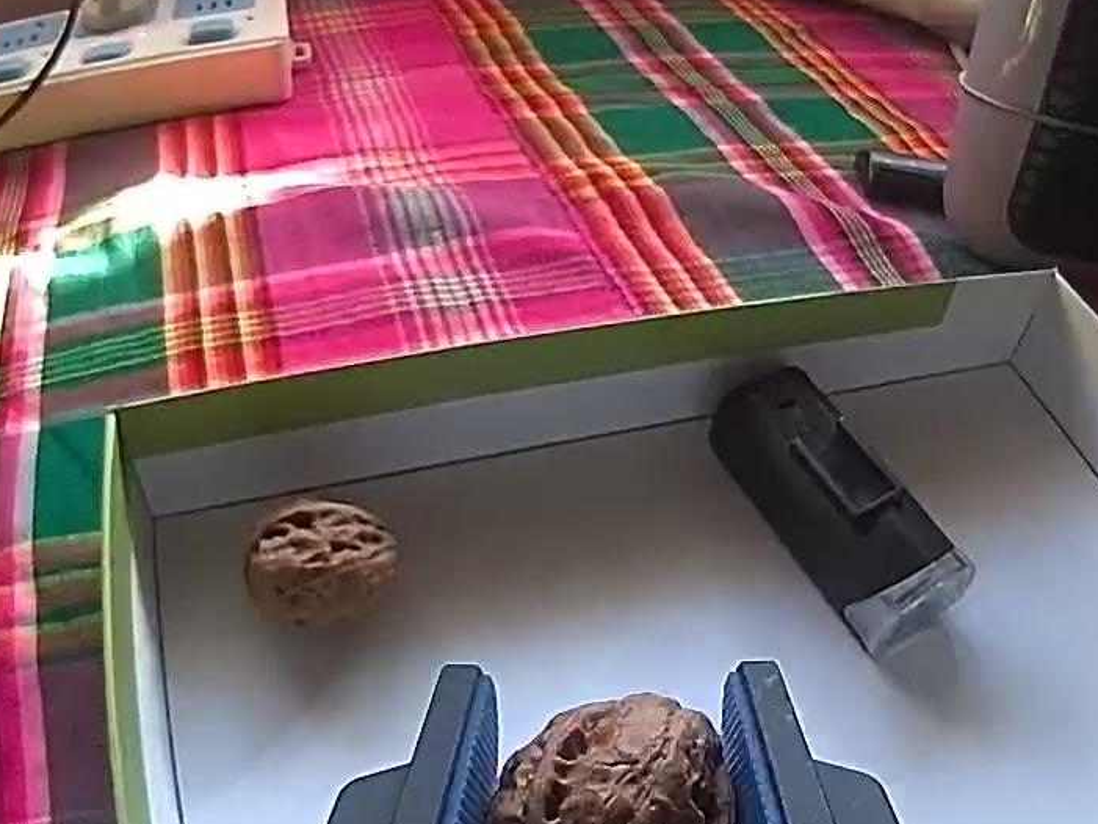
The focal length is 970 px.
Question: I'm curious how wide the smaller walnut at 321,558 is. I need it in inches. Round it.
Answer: 1in

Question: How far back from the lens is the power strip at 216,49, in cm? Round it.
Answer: 31cm

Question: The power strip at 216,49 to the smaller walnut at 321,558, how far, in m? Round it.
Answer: 0.23m

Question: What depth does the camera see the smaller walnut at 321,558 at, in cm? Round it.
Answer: 17cm

